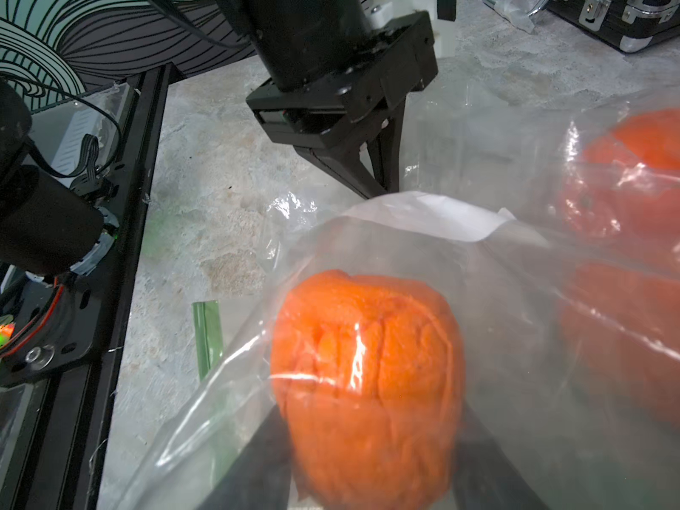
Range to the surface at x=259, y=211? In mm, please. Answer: 254 mm.
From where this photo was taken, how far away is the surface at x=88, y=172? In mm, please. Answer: 299 mm.
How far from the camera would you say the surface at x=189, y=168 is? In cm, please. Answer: 30.7 cm.
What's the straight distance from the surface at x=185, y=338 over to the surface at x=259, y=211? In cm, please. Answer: 10.6 cm.
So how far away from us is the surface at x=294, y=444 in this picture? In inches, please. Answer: 2.8 in.
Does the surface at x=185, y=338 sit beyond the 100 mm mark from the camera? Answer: Yes.
